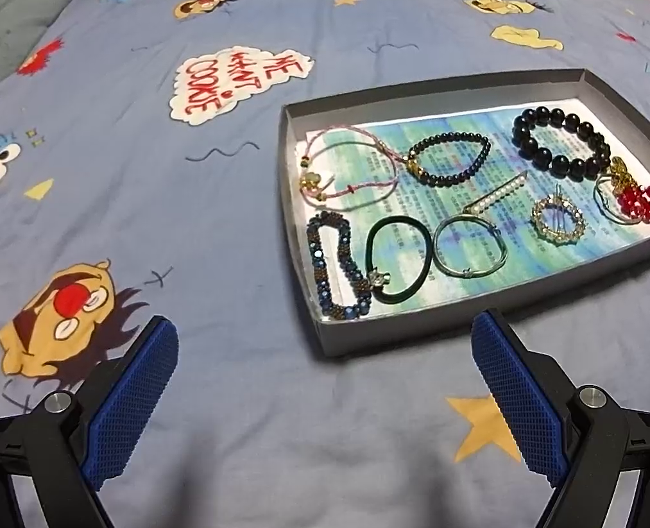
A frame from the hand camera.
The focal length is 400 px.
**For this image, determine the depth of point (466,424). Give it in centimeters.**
About 17.2 cm from the camera.

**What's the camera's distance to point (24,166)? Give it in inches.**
I'd estimate 12.1 in.

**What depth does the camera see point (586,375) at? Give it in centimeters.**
It's about 17.2 cm away.

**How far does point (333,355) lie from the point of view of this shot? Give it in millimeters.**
It's 194 mm away.

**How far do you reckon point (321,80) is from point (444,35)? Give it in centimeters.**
It's about 18.2 cm.

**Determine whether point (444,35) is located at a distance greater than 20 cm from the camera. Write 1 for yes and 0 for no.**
1

